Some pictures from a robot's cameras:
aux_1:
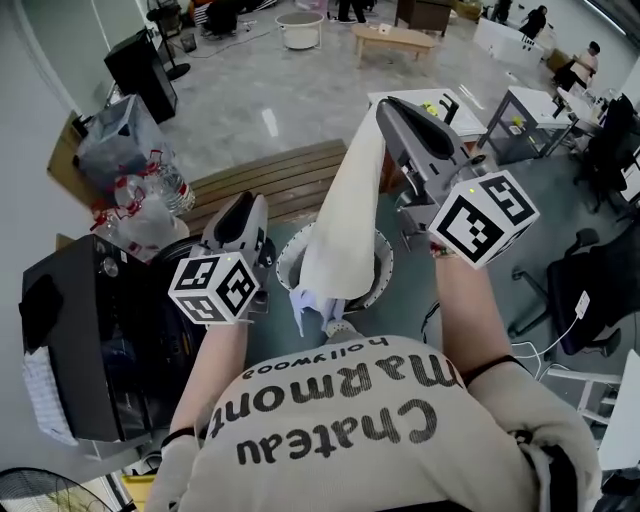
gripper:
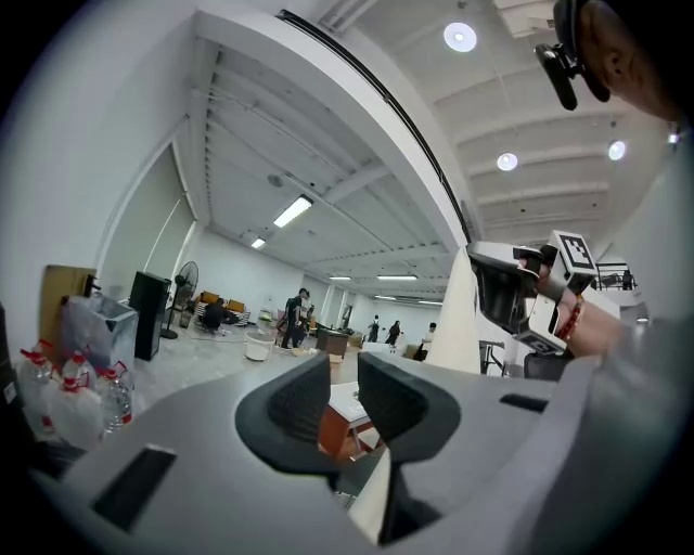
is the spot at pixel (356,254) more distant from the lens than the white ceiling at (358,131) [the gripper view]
Yes

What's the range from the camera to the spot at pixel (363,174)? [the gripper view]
Roughly 5.2 feet from the viewpoint.

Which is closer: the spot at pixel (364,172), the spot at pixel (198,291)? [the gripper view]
The spot at pixel (364,172) is closer to the camera.

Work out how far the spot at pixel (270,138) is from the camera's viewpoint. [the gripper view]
Close to 4.7 feet.

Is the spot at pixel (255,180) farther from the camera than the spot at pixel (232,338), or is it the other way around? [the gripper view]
Probably the spot at pixel (232,338).

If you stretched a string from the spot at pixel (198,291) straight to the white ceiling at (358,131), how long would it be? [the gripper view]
18.5 feet or so.

